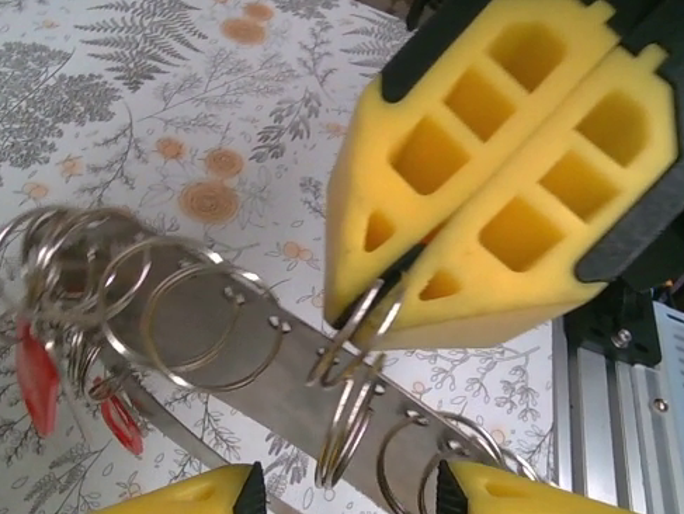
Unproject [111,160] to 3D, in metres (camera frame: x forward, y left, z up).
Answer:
(0.372, 0.156, 0.065)

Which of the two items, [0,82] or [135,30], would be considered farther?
[135,30]

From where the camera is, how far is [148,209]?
0.35 m

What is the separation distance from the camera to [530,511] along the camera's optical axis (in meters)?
0.07

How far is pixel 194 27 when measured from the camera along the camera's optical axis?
49.3 cm

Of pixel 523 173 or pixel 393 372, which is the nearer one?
pixel 523 173

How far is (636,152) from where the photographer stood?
0.09 m

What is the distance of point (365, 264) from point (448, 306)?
1.5 centimetres

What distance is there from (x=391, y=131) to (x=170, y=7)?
489 mm

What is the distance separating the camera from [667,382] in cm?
38.2

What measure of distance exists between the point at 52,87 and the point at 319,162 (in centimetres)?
20.0

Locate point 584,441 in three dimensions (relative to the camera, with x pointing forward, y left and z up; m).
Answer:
(0.336, -0.153, -0.116)

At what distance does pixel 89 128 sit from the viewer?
38.5 centimetres

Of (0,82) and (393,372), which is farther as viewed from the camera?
(0,82)

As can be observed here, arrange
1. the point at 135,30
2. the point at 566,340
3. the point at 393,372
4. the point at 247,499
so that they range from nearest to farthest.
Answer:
the point at 247,499
the point at 393,372
the point at 566,340
the point at 135,30

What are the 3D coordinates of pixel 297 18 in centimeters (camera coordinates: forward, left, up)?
(54.7, 4.4, 23.2)

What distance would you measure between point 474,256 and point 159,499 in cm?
5.9

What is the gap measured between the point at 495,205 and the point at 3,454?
0.853 ft

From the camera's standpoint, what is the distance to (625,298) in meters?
0.40

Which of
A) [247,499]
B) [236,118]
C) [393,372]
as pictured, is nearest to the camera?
[247,499]

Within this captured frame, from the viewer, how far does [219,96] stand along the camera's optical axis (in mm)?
445

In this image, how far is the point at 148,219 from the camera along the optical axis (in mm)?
350

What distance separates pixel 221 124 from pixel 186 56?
8.6 cm
